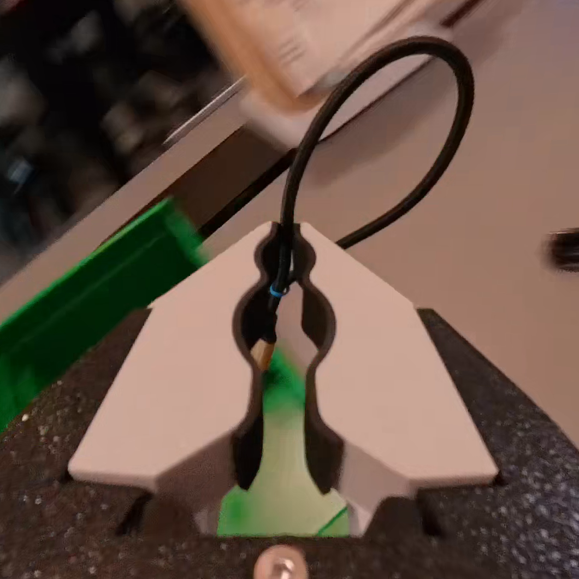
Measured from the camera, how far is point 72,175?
6.167 ft

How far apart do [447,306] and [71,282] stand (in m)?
0.327

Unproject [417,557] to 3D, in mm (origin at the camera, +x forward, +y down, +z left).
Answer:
(53, 31, -15)

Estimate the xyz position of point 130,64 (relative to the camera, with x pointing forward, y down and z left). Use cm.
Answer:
(192.9, -101.4, 72.0)

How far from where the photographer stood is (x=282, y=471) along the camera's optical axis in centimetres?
35.0

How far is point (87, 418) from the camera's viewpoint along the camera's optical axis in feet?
0.239

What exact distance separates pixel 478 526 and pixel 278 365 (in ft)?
0.990

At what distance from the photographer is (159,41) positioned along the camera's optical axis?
215.7cm

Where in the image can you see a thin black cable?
[413, 49]

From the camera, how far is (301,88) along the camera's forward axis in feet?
1.293

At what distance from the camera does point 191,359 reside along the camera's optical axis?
0.277ft

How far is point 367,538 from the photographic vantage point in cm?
5.5

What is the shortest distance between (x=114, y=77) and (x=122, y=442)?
2.281 meters

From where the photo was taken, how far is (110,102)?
1.972m
